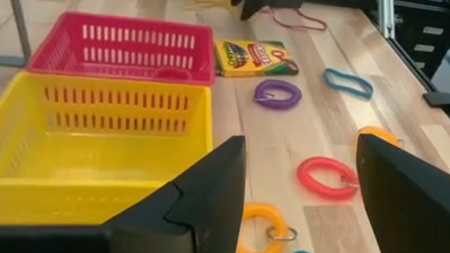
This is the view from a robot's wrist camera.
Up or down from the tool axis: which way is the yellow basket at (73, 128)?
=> down
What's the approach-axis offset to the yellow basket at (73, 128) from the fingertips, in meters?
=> 0.189 meters
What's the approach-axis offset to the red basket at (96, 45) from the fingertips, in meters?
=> 0.290 meters
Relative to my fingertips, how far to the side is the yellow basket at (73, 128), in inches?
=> left 7.3 inches
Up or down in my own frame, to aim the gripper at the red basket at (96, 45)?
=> down
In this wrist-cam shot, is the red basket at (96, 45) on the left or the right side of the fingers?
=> left
